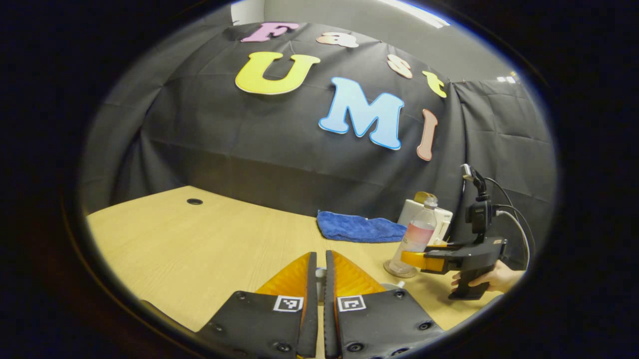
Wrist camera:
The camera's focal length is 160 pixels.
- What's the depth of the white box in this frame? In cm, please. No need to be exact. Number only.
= 60
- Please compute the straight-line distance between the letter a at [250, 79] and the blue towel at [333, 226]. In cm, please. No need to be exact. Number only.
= 78
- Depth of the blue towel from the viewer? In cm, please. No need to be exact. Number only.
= 50
